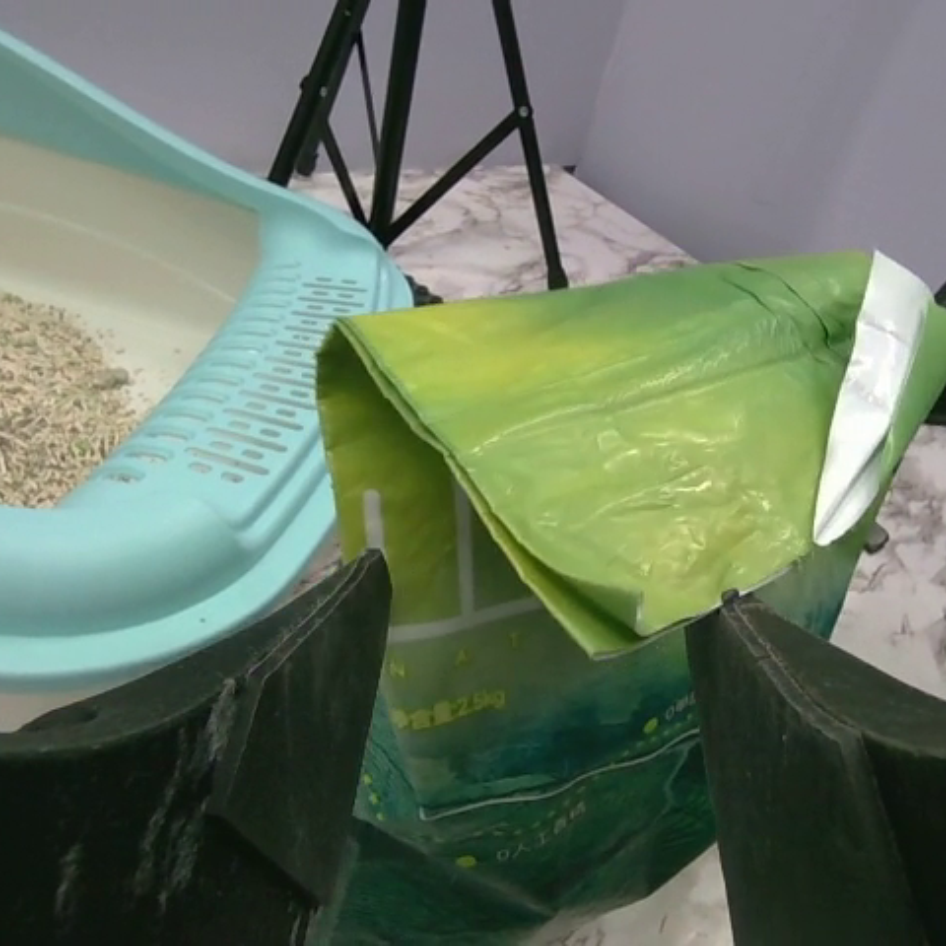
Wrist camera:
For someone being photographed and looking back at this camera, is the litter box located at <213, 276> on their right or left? Right
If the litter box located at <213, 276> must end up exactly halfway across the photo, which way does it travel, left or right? Right
